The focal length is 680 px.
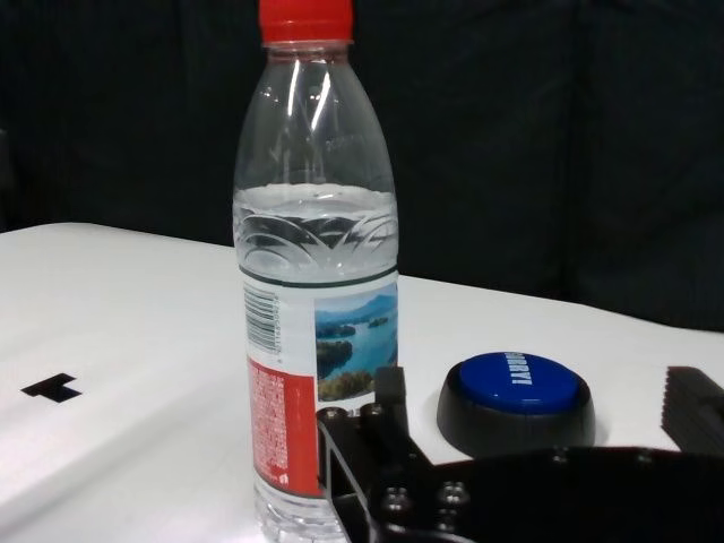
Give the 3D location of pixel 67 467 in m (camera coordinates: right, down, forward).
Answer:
(-0.157, 0.096, 0.355)

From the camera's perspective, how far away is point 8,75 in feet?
2.653

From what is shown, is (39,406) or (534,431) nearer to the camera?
(534,431)

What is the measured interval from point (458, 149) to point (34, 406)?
1.274ft

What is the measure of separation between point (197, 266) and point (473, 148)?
0.303 metres

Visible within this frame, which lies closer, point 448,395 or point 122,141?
point 448,395

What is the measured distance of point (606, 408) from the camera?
423 mm

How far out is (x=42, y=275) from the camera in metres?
0.668

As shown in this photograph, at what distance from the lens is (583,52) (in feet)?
1.784

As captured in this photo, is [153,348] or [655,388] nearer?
[655,388]

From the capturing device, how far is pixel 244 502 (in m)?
0.327

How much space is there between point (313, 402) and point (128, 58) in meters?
0.586

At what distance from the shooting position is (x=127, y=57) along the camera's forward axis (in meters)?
0.718

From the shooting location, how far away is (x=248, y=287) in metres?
0.259

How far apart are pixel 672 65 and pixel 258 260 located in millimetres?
395

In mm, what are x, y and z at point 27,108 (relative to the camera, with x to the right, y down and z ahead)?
(-405, -203, 811)

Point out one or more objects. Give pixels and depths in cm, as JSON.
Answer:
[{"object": "bottle", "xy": [315, 284], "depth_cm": 24.2}, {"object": "button", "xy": [517, 398], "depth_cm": 35.5}]

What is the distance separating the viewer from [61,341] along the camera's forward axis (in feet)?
1.683
